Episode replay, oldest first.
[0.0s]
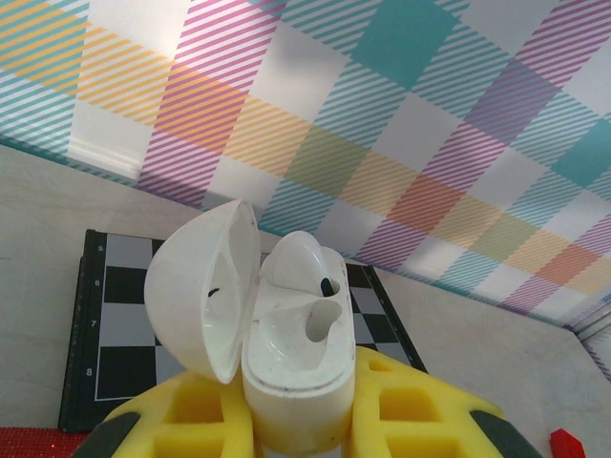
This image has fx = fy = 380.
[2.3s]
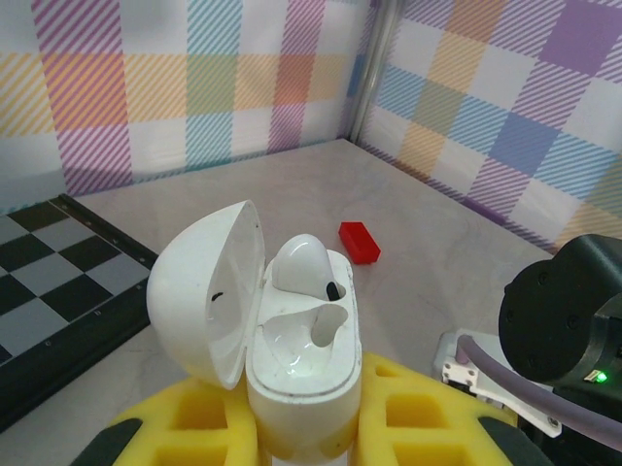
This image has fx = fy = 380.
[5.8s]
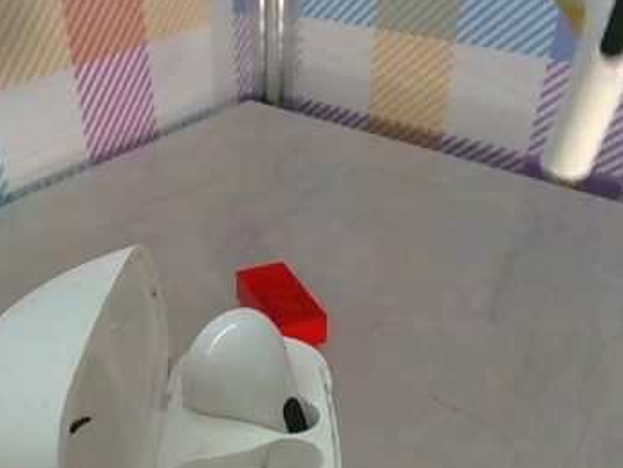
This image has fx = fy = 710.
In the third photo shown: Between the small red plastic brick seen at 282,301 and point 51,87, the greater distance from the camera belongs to point 51,87.
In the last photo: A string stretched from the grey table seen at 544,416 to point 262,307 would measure 159 mm.
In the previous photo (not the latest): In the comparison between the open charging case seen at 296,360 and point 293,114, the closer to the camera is the open charging case seen at 296,360.
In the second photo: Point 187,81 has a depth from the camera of 538 mm.
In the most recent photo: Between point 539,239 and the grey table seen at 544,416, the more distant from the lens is point 539,239.
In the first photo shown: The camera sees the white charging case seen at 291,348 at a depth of 66 mm.
